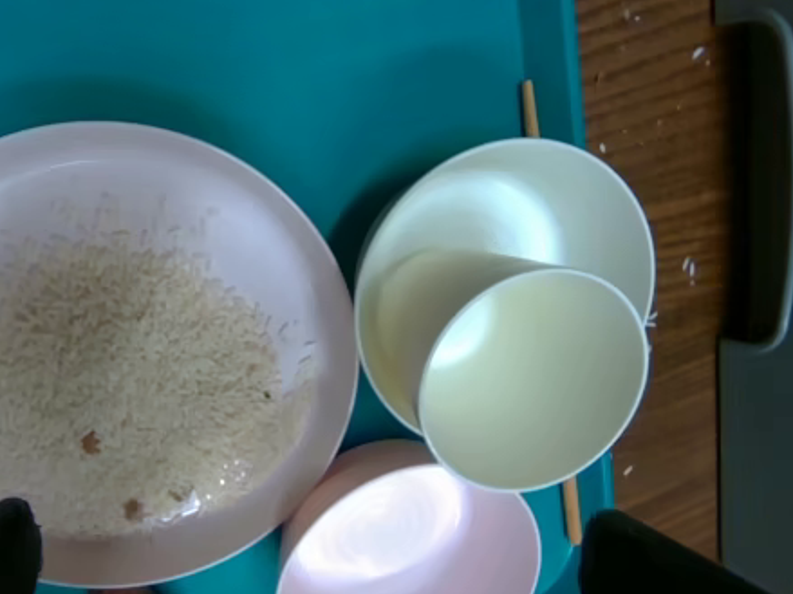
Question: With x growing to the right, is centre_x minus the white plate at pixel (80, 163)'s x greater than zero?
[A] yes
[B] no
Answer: [A]

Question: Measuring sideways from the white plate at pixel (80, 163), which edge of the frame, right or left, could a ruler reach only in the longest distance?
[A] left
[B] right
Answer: [B]

